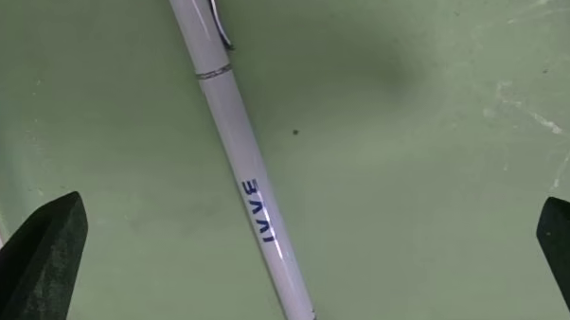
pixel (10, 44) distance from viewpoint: 7 in
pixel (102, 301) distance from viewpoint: 8 in
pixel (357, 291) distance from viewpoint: 8 in
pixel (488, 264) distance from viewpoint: 7 in
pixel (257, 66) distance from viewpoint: 7 in
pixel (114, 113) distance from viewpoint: 7 in
